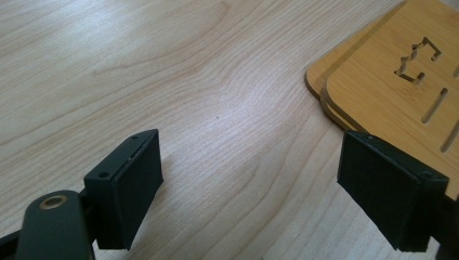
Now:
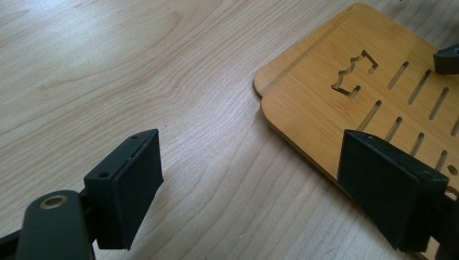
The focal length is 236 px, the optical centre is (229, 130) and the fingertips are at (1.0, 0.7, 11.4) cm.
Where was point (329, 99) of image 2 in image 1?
[393, 84]
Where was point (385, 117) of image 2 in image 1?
[453, 106]
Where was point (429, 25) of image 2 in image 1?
out of view
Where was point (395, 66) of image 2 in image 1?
[458, 54]
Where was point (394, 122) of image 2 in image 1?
out of view
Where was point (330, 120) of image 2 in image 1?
[396, 106]
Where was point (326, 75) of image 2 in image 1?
[388, 60]
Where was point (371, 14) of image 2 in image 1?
[430, 1]
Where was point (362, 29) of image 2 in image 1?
[422, 16]
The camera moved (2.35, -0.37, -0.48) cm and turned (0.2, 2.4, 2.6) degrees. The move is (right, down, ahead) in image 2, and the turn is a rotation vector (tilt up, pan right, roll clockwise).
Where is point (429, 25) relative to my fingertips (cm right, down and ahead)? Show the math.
Same point in image 1: out of view, so can't triangulate
Depth ≈ 20.3 cm
Right of the camera ≈ 17.4 cm
Down from the camera ≈ -9.1 cm
Offset = (right, down, depth) - fingertips = (17.4, -9.1, 20.3) - (1.0, 0.7, 11.4) = (16.4, -9.8, 8.9) cm
Between the fingers? no
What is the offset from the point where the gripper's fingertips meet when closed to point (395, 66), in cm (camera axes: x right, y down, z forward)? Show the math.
Same point in image 1: (458, 54)
Lens distortion: small
Corrected for the turn = (458, 54) rotated by (-0.2, -2.4, -2.6) degrees = (436, 48)
Shift in x = 436 - 395 = 41 px
Pixels from centre = 436 - 229 = 207 px
Depth = (focal length · move right - pixels from centre · move ahead) / shift = (236 · 2.35 - 207 · (-0.48)) / 41 = (554.6 - (-99.36)) / 41 = 653.96 / 41 = 16.0 cm
Right of the camera ≈ 11.4 cm
Down from the camera ≈ -4.4 cm
Offset = (right, down, depth) - fingertips = (11.4, -4.4, 16.0) - (1.0, 0.7, 11.4) = (10.4, -5.1, 4.6) cm
Between the fingers? no
